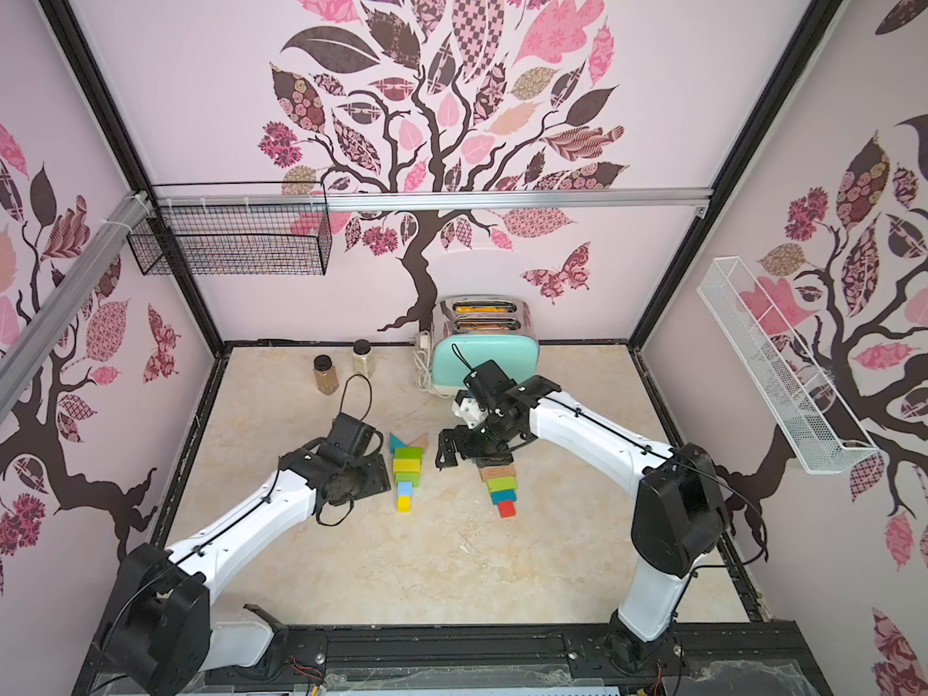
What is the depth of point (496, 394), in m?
0.708
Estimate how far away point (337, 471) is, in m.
0.601
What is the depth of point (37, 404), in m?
0.677
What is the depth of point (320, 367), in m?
1.064
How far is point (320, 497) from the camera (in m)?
0.590
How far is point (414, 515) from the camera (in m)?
0.926
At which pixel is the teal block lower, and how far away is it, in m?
(498, 496), 0.943 m
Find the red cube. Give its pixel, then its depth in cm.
(507, 509), 92.7 cm
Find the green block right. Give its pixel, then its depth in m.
(493, 483), 0.960 m
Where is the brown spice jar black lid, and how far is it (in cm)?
(328, 384), 109.6 cm
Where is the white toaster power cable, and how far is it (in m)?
(424, 375), 1.081 m
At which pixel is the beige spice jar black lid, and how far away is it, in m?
(363, 354), 1.096 m
